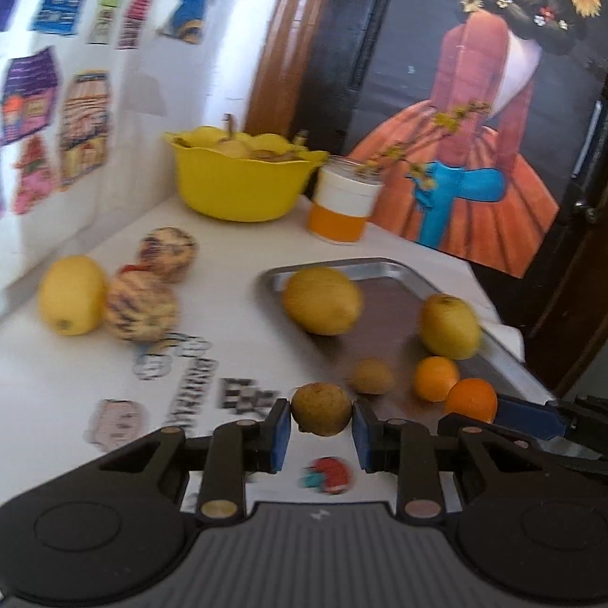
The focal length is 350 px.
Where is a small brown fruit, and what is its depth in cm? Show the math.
Location: (322, 408)
Opposite edges: (321, 382), (321, 436)
Size in pixels = 436 - 382 = 54 px
Actual size ≈ 2.4 cm
Distance = focal length · actual size / size in pixels = 350 · 2.4 / 54 = 15.6 cm
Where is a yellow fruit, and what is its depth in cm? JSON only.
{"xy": [70, 300], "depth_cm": 18.5}
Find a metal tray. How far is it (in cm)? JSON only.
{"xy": [393, 280], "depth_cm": 40.3}
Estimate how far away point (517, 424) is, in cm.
17.3
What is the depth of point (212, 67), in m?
0.416
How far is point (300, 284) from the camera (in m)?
0.270
